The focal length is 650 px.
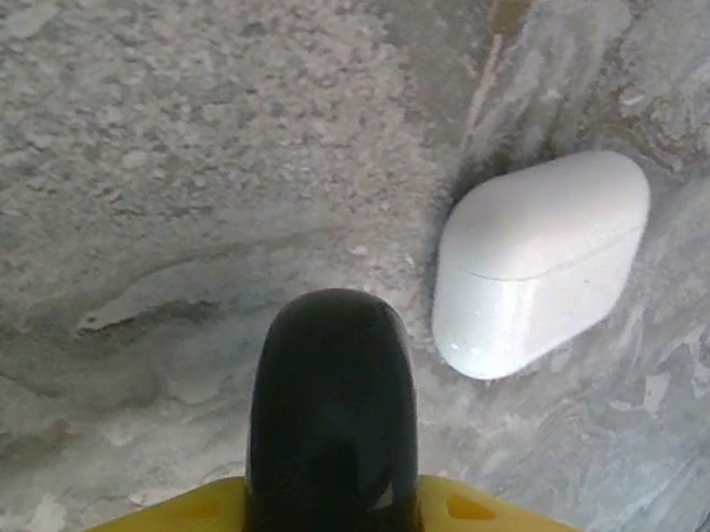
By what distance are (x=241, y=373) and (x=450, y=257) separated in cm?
4.6

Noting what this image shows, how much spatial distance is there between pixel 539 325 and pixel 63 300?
0.093 m

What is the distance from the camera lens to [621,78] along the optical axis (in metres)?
0.160

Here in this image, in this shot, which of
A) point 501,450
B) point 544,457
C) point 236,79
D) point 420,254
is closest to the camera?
point 236,79

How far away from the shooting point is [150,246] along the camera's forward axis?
90 millimetres

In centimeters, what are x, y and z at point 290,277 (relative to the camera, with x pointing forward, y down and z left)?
(11.1, 0.2, 1.1)

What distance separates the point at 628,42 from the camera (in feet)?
0.512

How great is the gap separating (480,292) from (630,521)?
284 mm

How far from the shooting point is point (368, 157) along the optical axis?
11.2 cm

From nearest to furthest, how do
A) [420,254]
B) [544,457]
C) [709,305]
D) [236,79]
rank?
[236,79] → [420,254] → [544,457] → [709,305]

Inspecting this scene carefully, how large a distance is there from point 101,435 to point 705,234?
0.230 meters

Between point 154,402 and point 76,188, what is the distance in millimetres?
38

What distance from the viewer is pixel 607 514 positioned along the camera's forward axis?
31.1cm

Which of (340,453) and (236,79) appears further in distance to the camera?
(236,79)

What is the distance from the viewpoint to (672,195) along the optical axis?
0.211 metres

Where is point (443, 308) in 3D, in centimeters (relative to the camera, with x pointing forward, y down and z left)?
(13.3, 0.9, -1.8)

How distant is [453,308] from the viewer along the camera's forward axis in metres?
0.130

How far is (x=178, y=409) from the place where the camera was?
0.344 ft

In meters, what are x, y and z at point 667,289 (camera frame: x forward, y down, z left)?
(0.242, 0.009, -0.115)

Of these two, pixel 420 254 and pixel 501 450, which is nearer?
pixel 420 254

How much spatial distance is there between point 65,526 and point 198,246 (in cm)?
4.9

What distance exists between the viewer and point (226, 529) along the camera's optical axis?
72mm

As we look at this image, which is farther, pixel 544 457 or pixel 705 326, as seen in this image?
pixel 705 326
